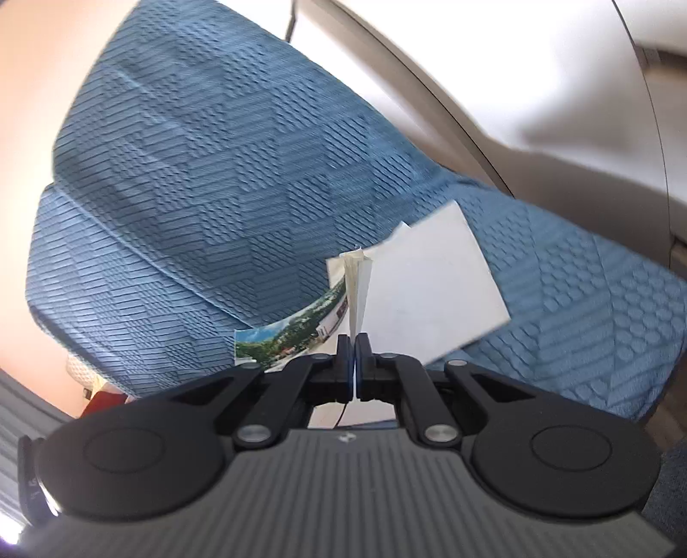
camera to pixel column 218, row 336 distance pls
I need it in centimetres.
44.0 centimetres
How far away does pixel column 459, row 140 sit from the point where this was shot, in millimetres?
474 millimetres
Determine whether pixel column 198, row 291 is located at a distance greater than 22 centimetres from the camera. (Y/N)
Y
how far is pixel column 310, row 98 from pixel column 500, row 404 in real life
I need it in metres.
0.396 metres
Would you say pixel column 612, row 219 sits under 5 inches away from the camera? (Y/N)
N
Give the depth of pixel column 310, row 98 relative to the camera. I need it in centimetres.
36.1 centimetres
